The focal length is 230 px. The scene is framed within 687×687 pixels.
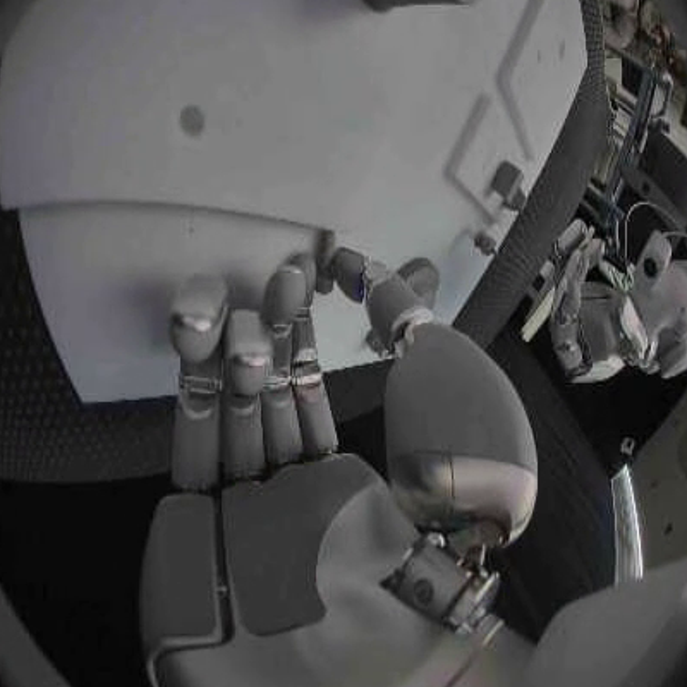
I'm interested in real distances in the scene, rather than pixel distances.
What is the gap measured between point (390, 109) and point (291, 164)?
4.8 cm

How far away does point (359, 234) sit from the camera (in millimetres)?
127

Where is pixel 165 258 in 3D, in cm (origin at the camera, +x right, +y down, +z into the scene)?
(-8.0, -2.9, 8.1)

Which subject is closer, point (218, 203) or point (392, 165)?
point (218, 203)

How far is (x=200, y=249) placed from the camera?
0.088 m

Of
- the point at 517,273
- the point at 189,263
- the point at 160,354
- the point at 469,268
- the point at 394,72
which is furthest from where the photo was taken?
the point at 517,273

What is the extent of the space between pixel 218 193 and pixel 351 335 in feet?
0.457

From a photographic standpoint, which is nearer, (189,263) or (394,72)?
(394,72)

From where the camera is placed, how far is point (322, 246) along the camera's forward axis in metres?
0.122

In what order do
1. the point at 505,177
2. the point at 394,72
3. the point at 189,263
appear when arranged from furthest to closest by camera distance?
the point at 505,177 → the point at 189,263 → the point at 394,72

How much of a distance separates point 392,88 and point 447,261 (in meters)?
0.150

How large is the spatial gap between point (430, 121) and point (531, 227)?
0.979 feet

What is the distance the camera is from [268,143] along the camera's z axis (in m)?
0.066

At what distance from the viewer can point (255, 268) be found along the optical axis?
110mm

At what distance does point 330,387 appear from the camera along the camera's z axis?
23.6 cm

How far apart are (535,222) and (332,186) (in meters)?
0.360

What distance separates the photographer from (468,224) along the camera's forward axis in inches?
6.98

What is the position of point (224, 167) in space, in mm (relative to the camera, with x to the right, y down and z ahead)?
(-41, -48, 63)

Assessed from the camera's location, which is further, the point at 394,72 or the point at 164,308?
the point at 164,308

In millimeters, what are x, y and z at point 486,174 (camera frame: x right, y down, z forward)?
(110, -101, 136)

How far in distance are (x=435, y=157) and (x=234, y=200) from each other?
0.116 metres

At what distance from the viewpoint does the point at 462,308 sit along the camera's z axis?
302mm

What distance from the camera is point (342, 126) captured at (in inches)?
2.90
